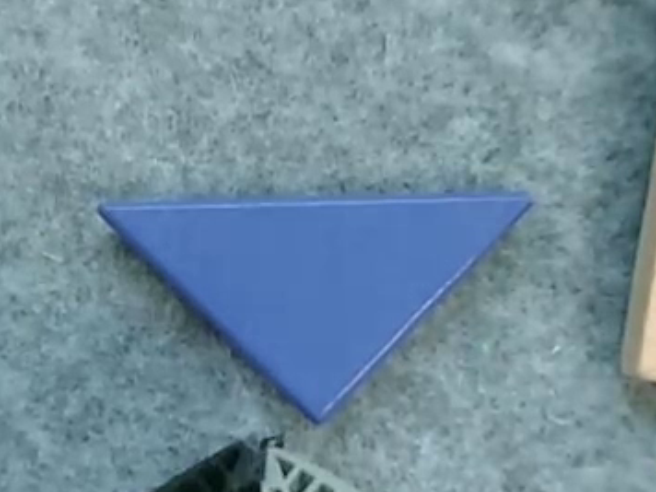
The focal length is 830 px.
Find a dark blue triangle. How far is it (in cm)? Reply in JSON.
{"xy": [317, 279], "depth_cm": 11.7}
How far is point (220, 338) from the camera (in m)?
0.128
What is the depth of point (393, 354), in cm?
12.6
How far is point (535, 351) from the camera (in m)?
0.125
